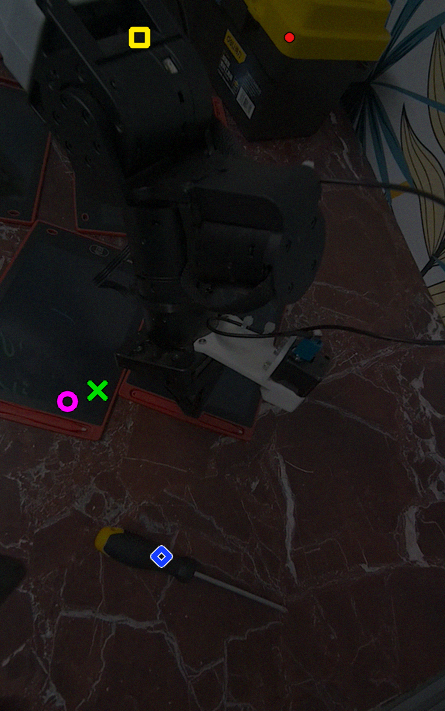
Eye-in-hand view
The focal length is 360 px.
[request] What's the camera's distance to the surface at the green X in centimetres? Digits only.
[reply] 36.4
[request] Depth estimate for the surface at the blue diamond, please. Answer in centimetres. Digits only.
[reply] 30.9
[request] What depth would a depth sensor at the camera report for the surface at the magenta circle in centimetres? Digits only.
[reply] 35.1
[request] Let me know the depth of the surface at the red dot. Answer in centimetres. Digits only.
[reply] 45.5
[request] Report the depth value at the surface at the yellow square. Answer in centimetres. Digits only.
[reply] 19.1
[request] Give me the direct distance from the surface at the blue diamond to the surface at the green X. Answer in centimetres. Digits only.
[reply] 16.8
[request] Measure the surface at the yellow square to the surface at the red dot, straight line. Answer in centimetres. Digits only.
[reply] 36.1
